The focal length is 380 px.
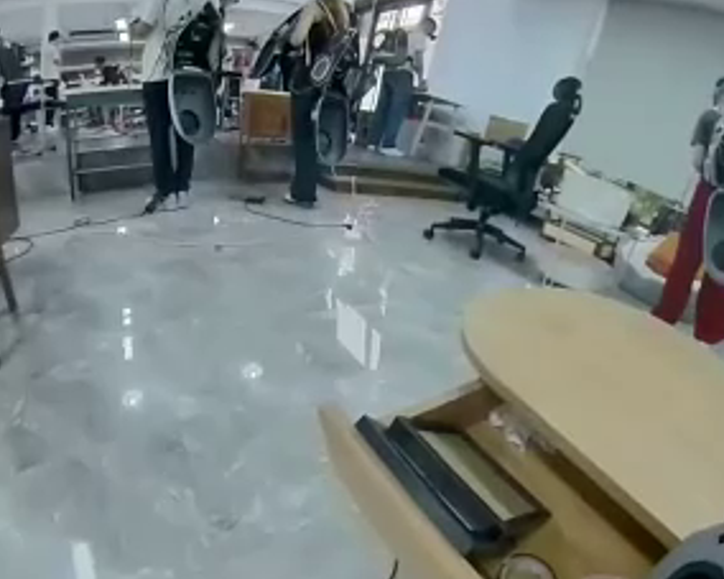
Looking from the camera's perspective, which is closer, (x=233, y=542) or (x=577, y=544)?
(x=577, y=544)

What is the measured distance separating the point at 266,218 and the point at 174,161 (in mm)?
797

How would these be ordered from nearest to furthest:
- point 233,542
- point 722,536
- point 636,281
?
point 722,536 < point 233,542 < point 636,281

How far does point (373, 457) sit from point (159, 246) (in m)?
1.942

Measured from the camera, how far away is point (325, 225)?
8.079 ft

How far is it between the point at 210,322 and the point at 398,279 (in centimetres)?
84.0

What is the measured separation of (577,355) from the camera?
16.38 inches

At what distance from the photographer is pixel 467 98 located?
14.874 ft

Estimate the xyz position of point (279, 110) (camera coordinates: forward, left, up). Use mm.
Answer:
(3239, 696, 1425)

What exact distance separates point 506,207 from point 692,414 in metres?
2.095

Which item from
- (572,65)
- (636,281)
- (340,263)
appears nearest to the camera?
(340,263)

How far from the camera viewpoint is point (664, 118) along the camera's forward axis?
274.5cm

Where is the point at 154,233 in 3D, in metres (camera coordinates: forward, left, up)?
(2.111, 1.091, 0.326)

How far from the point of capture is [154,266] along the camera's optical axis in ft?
5.614

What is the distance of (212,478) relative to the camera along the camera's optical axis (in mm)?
747

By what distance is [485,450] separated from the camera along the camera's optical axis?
1.283 feet

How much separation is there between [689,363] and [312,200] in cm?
278.7

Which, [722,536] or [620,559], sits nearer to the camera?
[722,536]

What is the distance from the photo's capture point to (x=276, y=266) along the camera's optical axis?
179.7cm

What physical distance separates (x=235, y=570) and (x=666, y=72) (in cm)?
431.2

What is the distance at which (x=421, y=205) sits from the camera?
3474 millimetres

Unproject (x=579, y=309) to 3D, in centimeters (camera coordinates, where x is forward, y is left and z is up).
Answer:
(55.7, -34.4, -1.8)
